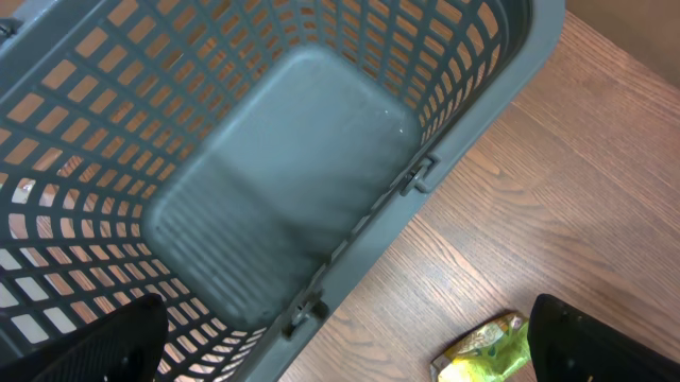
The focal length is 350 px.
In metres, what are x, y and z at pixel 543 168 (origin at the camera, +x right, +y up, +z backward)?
(0.275, 0.033, -0.467)

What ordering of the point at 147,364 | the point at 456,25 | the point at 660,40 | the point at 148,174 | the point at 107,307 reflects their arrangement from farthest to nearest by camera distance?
1. the point at 660,40
2. the point at 148,174
3. the point at 107,307
4. the point at 456,25
5. the point at 147,364

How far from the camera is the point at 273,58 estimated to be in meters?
0.472

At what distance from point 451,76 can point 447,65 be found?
0.013m

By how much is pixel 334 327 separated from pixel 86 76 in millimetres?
380

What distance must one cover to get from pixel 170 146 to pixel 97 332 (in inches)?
15.97

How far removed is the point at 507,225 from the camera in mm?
457

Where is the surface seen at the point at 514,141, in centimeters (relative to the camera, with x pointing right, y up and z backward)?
(24.0, 7.0, -47.6)

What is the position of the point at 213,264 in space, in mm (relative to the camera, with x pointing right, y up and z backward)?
(-170, -95, -453)

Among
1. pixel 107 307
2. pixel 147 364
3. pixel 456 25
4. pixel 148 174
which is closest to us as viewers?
pixel 147 364

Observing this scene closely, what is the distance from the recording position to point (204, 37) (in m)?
0.356

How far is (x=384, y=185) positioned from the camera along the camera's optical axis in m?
0.459

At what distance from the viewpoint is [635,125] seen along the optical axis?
1.538 feet

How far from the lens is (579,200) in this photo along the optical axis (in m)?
0.456

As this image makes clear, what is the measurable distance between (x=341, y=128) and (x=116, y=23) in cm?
27.3

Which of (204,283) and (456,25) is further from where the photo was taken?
(204,283)

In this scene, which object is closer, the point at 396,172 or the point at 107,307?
the point at 107,307

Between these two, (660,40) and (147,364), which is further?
(660,40)

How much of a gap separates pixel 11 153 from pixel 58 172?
2.05 inches

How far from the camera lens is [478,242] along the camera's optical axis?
1.494 ft

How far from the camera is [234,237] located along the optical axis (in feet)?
1.502

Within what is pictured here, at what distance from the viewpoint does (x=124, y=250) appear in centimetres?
40.4

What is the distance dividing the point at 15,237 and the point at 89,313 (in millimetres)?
97
